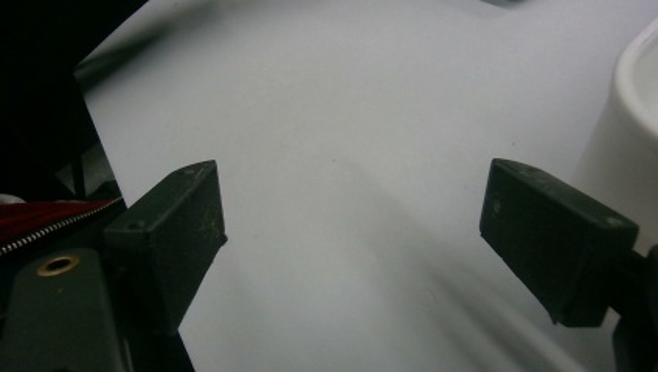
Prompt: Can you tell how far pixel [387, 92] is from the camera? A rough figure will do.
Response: About 21 cm

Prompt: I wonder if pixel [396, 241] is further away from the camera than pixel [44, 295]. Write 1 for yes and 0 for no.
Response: 1

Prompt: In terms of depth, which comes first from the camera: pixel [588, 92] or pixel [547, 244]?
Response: Pixel [547, 244]

